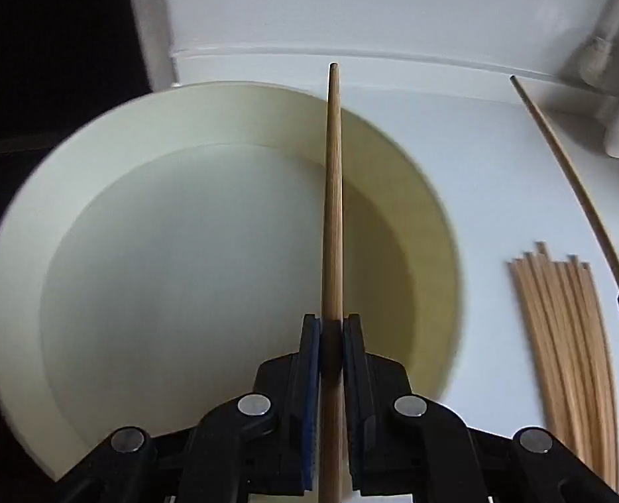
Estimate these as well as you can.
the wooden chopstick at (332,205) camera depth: 14.4 centimetres.
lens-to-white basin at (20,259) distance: 22.4 centimetres.
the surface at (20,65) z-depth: 27.2 centimetres.
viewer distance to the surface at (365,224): 28.8 centimetres.
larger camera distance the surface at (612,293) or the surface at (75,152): The surface at (612,293).
